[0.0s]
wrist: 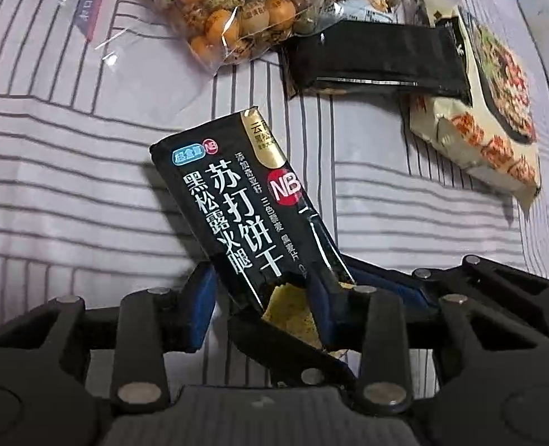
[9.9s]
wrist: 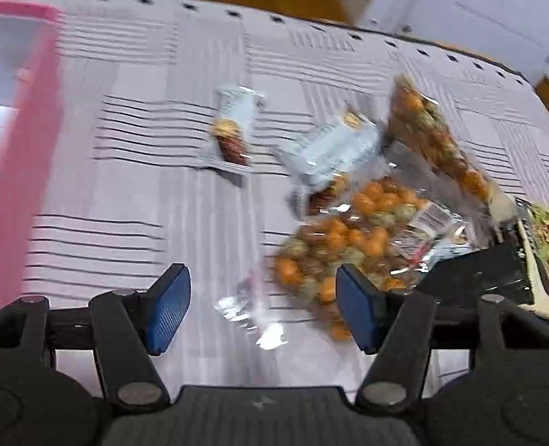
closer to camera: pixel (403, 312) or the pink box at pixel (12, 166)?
Pixel (403, 312).

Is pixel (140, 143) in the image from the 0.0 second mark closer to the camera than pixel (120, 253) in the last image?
Yep.

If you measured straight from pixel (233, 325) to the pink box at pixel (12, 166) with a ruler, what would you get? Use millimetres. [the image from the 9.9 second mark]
167mm.

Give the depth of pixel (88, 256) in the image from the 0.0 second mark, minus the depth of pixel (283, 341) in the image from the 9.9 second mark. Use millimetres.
-117mm.

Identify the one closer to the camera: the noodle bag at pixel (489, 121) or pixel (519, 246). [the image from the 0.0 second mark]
The noodle bag at pixel (489, 121).

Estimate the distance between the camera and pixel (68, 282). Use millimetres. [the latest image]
249mm.

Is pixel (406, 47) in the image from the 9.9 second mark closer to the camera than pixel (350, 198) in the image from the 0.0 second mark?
Nope.

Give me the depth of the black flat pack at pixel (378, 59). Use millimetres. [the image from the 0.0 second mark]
229mm.

